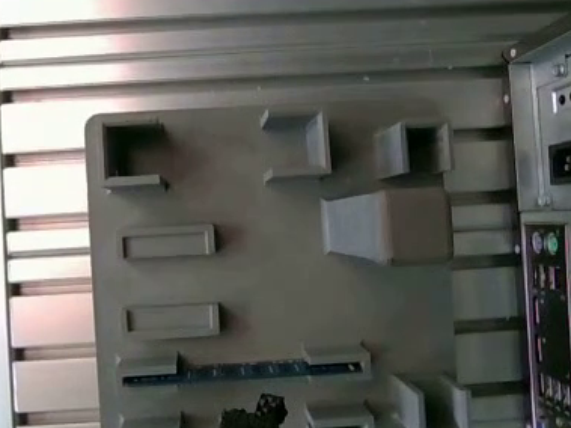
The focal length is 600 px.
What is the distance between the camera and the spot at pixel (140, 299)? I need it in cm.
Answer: 35.2 cm.
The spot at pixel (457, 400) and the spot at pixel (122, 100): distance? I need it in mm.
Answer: 263 mm.
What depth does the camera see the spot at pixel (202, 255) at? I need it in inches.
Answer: 14.1 in.
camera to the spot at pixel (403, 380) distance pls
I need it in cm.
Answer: 36.1 cm.
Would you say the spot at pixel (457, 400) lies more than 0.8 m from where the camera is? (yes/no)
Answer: No.
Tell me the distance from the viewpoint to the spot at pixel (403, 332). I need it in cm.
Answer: 37.7 cm.
